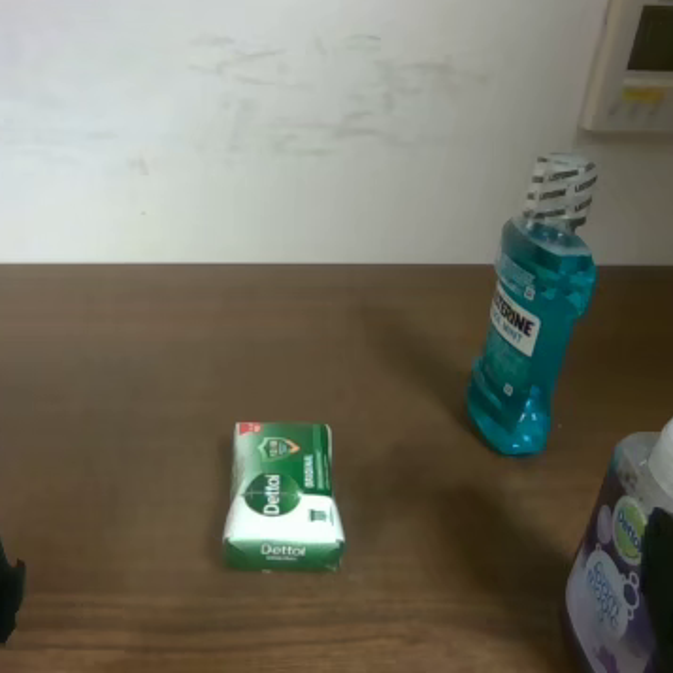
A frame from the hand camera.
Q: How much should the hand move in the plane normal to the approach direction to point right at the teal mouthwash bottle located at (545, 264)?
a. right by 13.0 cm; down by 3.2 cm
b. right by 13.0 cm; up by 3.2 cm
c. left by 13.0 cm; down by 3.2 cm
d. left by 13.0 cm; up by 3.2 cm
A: a
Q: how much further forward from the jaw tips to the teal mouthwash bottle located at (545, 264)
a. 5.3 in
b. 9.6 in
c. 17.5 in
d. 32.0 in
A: b
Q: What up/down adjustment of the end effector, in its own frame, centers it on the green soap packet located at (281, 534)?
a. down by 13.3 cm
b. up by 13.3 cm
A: a
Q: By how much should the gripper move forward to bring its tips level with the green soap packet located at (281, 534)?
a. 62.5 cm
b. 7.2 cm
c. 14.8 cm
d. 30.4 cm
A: c
